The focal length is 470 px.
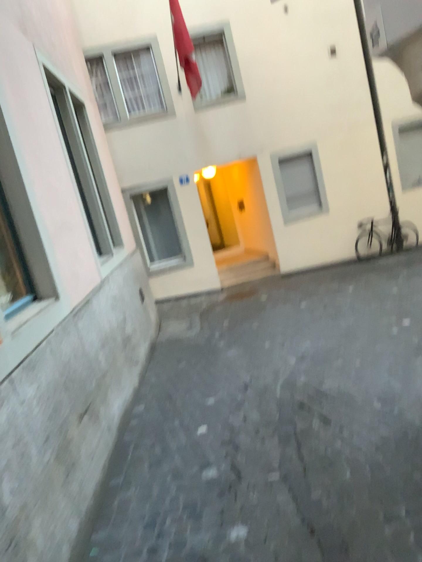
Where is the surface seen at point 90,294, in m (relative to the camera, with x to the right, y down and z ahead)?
(-1.05, 0.17, 4.14)

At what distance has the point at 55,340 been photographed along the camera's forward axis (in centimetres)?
295

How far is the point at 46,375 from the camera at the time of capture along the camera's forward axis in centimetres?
267

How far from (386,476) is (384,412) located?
2.85 feet

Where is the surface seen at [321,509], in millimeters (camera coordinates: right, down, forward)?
(585, 1237, 2475)

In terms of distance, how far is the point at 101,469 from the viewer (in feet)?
10.7

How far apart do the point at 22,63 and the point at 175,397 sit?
10.8 ft

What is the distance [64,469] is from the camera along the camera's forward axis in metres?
2.57

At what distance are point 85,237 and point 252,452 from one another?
2.68 meters

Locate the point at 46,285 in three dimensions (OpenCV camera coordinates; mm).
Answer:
(-1126, 73, 3229)

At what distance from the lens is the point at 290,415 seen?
3.82 m

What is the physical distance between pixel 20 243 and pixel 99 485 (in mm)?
1702

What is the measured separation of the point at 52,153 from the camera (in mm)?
4152

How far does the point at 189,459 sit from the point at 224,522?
2.90ft

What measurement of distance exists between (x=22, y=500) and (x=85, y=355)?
1.56 m

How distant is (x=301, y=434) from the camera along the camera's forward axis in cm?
341

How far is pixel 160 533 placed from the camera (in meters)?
2.55

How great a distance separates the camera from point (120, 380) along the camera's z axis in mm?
4574
